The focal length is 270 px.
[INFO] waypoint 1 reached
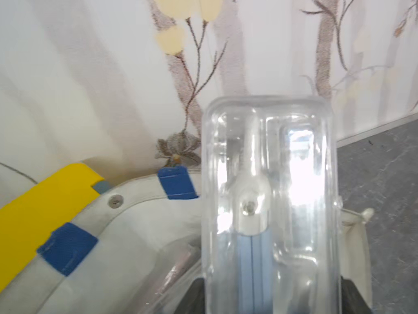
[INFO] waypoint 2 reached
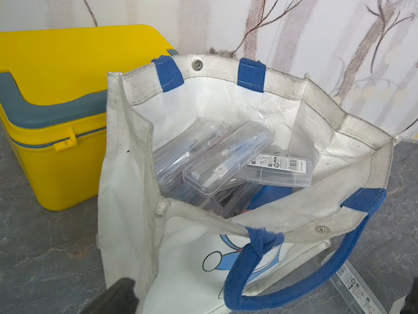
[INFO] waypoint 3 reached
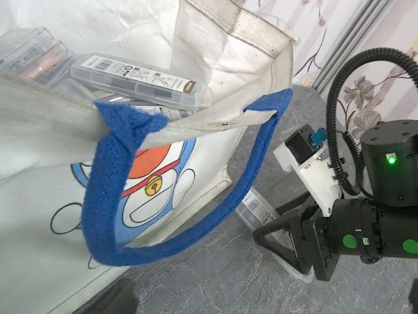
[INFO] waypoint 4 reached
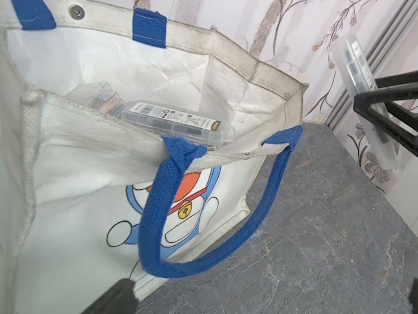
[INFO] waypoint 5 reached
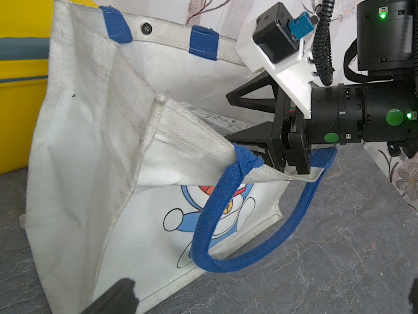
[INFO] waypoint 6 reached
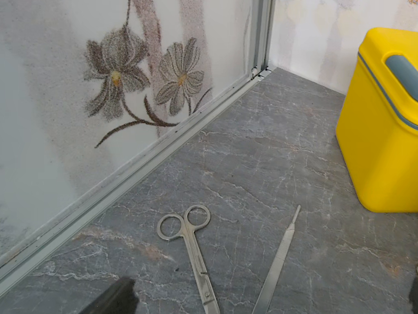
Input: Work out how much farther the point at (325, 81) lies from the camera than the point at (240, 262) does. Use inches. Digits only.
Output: 8.8
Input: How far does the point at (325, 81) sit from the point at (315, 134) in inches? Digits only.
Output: 6.6
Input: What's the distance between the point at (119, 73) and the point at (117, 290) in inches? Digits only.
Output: 10.6
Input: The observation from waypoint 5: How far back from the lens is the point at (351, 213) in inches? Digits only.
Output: 20.9
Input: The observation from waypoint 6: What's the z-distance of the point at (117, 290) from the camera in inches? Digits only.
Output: 4.0
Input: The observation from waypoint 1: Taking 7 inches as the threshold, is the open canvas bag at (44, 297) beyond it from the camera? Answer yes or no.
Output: Yes.
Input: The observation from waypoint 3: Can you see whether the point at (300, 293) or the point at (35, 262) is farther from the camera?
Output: point at (300, 293)
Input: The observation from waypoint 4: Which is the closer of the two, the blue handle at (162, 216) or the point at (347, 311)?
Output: blue handle at (162, 216)
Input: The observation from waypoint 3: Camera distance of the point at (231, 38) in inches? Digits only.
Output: 10.5
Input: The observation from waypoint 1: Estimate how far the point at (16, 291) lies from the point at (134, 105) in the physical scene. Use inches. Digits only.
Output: 10.3
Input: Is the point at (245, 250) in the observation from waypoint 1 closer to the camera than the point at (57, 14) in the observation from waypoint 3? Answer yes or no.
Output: Yes.
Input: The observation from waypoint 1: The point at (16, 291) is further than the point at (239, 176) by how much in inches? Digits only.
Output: 6.0
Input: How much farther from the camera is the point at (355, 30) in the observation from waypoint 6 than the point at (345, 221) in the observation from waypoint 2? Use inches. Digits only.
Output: 6.7
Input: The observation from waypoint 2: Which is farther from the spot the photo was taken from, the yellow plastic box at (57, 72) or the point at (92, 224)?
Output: point at (92, 224)
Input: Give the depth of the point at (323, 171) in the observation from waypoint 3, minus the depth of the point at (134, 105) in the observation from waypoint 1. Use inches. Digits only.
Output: -7.3
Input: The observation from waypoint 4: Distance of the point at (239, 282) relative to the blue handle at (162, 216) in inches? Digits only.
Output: 8.6
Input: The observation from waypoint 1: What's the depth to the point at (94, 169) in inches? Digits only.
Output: 19.9
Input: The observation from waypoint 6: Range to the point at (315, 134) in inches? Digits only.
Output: 14.8
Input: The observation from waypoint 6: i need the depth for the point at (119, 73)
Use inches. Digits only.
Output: 13.0
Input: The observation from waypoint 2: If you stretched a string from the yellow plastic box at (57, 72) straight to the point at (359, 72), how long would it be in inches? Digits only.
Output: 22.0
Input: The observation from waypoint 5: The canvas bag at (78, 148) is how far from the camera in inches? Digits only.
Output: 10.4
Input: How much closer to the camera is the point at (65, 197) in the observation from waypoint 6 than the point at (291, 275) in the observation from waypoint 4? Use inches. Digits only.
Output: 2.5
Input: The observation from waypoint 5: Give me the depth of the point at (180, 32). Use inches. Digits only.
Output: 14.4
